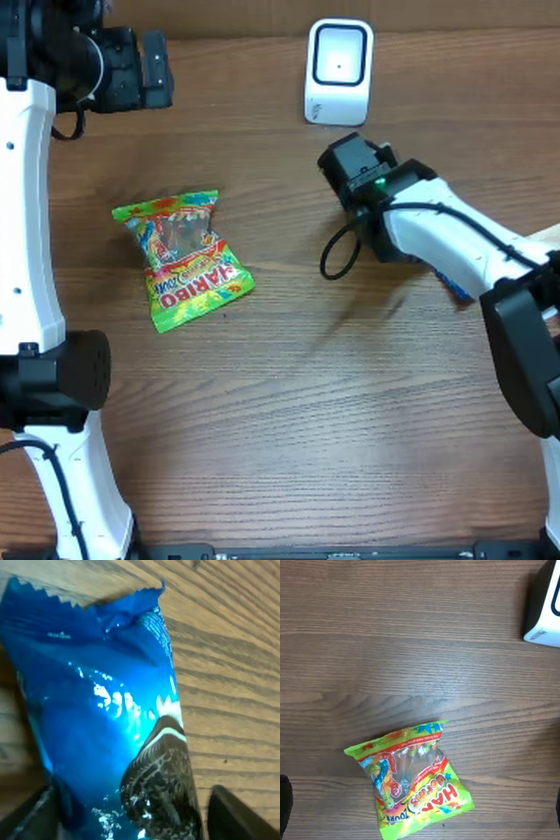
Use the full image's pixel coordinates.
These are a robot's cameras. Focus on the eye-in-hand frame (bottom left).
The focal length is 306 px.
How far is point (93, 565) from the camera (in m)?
0.11
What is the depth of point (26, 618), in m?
0.08
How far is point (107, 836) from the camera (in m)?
0.08
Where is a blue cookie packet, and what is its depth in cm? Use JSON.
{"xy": [101, 724], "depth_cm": 7.6}
